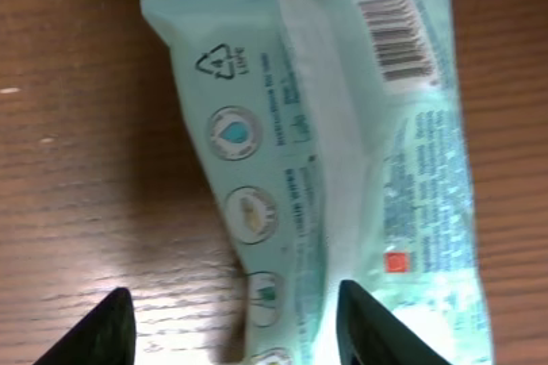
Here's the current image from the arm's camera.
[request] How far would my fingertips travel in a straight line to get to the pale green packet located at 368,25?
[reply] About 3.2 in.
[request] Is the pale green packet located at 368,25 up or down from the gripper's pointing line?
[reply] Up.
